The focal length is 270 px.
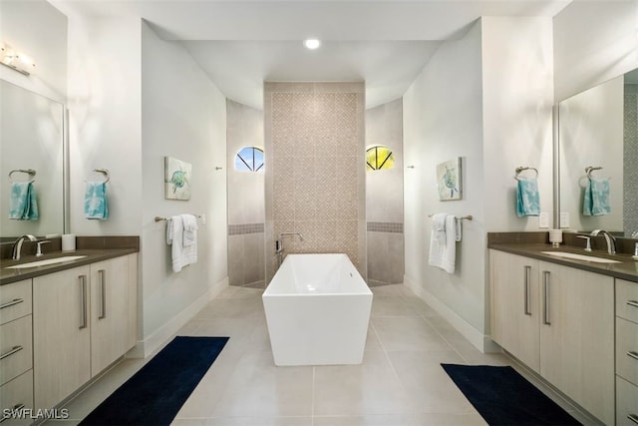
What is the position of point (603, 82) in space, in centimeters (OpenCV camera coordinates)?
(213, -98, 199)

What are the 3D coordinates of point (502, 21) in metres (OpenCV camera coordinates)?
(1.57, -1.64, 2.28)

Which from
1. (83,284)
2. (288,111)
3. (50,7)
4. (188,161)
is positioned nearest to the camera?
(83,284)

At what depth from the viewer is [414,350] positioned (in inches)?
90.0

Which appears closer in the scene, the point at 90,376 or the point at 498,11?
the point at 90,376

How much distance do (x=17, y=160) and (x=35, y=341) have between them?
4.28 feet

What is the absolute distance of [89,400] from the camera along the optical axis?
1707mm

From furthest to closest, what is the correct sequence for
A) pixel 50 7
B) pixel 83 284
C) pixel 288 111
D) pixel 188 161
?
pixel 288 111
pixel 188 161
pixel 50 7
pixel 83 284

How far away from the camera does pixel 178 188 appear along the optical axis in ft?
8.88

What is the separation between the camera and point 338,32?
2.42 m

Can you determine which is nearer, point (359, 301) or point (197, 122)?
point (359, 301)

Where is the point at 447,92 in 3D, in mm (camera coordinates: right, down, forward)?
(1356, -1277, 2816)

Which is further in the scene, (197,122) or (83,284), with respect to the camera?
(197,122)

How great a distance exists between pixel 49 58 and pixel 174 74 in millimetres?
917

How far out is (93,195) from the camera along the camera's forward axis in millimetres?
2117

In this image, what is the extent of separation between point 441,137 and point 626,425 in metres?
2.53

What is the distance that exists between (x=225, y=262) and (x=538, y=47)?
4418 millimetres

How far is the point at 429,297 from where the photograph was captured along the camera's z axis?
339cm

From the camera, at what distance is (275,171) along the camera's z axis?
368 centimetres

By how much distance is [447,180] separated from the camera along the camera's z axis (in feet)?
9.08

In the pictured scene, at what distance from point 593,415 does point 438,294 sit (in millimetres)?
1747

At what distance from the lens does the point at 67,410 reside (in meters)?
1.62

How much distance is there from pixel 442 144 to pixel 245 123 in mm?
3075
